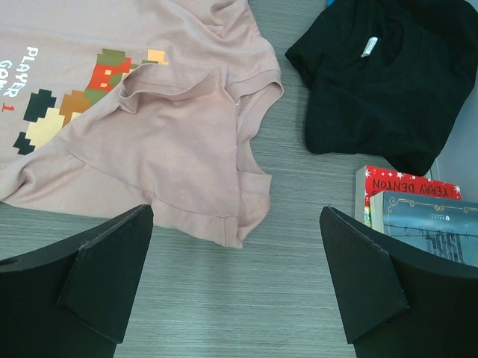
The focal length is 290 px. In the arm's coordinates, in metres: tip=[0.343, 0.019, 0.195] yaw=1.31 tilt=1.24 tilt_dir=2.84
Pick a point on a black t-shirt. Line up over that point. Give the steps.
Black t-shirt: pixel (390, 102)
Where the gripper would land: (217, 253)
Offset right in the picture ≈ 0.201 m
Offset up in the picture ≈ 0.177 m
Picture right, in the arm's axes = (cos(yaw), sin(yaw)) = (cos(1.31), sin(1.31)) = (0.258, 0.966)
Picture up, in the arm's axes = (-sin(yaw), cos(yaw)) = (-0.966, 0.258)
Move = offset right · picture right + offset up · picture up = 0.201 · (0.258, 0.966) + 0.177 · (-0.966, 0.258) = (-0.119, 0.240) m
Goal = tip + move = (0.343, 0.019) + (-0.119, 0.240) = (0.224, 0.259) m
Length of the move = √((-0.119)² + 0.240²) = 0.268 m
Lined up to begin with (within 0.02 m)? 0.268 ≥ 0.02, so no
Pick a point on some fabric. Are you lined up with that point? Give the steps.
Fabric: pixel (160, 119)
Where the gripper would land: (217, 253)
Offset right in the picture ≈ -0.075 m
Offset up in the picture ≈ 0.152 m
Picture right, in the arm's axes = (cos(yaw), sin(yaw)) = (cos(1.31), sin(1.31)) = (0.258, 0.966)
Picture up, in the arm's axes = (-sin(yaw), cos(yaw)) = (-0.966, 0.258)
Move = offset right · picture right + offset up · picture up = -0.075 · (0.258, 0.966) + 0.152 · (-0.966, 0.258) = (-0.166, -0.033) m
Goal = tip + move = (0.343, 0.019) + (-0.166, -0.033) = (0.177, -0.014) m
Length of the move = √((-0.166)² + (-0.033)²) = 0.169 m
Lined up (within 0.02 m)? 0.169 ≥ 0.02, so no
